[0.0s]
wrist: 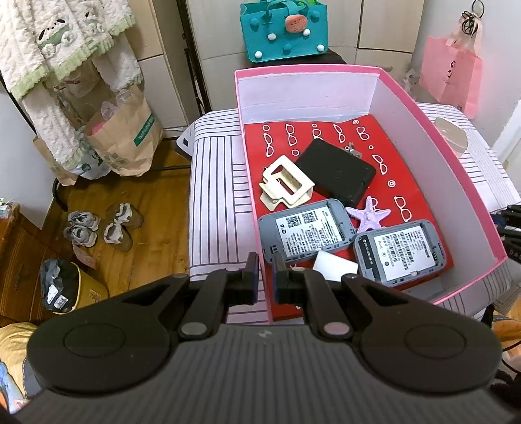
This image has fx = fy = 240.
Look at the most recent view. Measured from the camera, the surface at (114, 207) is 106.1 cm away.
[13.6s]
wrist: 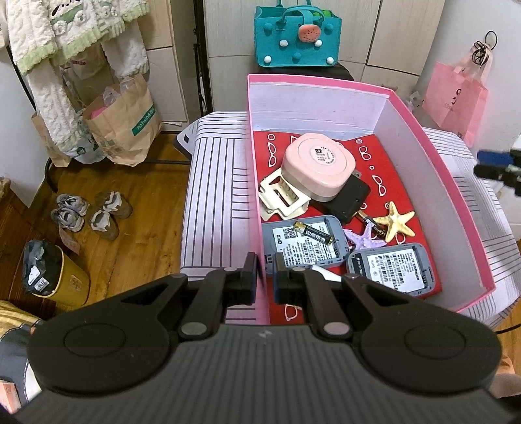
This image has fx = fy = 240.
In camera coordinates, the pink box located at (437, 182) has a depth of 22.0 cm.
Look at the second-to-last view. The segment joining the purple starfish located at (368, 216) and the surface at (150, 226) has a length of 104.3 cm.
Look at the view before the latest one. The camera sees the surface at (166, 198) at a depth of 114.0 cm.
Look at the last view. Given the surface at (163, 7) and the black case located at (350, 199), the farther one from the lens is the surface at (163, 7).
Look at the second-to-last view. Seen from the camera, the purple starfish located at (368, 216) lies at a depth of 24.3 cm.
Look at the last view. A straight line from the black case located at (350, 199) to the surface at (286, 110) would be 14.7 cm long.
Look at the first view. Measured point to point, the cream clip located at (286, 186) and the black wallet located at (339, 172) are 6.3 cm apart.
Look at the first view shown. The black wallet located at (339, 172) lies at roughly 27.0 cm from the camera.
